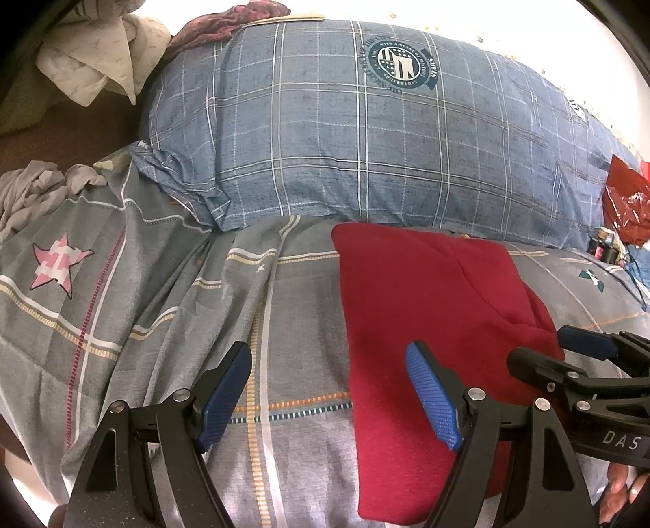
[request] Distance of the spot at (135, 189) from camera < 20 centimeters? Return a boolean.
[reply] false
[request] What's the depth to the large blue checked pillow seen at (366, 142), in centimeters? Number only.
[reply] 44.0
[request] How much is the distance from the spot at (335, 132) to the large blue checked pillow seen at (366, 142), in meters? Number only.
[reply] 0.062
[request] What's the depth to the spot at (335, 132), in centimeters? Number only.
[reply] 44.0
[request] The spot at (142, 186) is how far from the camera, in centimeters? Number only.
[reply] 39.9
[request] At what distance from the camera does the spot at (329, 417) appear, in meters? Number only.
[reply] 0.183
